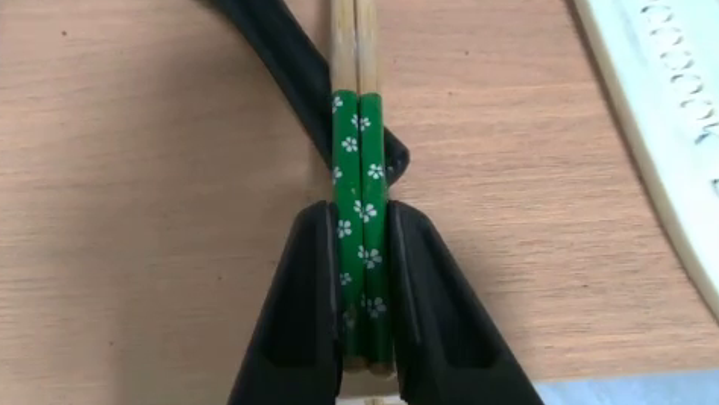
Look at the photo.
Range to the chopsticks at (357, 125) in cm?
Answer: 14.7 cm.
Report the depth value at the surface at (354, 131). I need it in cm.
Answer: 14.5 cm.
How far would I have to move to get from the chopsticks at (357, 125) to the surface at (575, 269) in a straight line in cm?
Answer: 8.4 cm.
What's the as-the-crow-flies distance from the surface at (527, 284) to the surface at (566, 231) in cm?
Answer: 2.2 cm.
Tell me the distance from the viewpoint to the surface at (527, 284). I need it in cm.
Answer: 16.1 cm.
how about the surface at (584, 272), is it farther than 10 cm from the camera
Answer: Yes.
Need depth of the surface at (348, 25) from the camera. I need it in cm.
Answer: 16.3 cm.
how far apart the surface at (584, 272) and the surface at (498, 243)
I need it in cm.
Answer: 2.8 cm.
